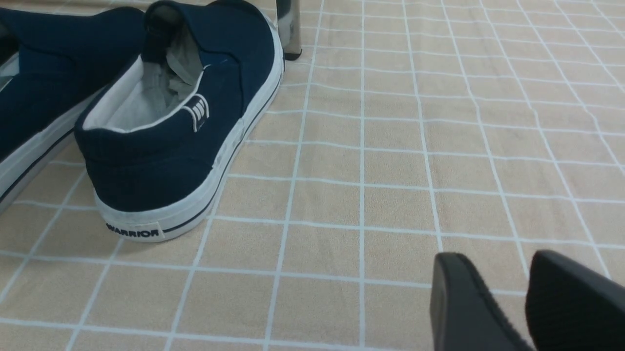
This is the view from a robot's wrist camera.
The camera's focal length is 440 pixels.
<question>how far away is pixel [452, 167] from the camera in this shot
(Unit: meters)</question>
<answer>around 0.321 meters</answer>
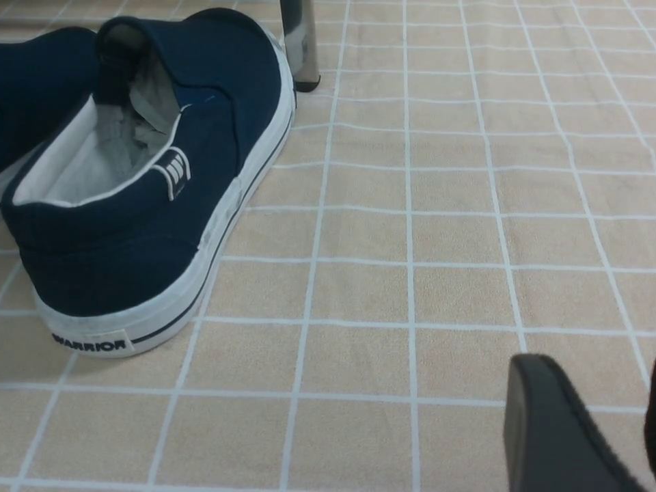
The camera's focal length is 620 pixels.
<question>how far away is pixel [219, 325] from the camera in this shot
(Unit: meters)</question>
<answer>around 0.279 meters</answer>
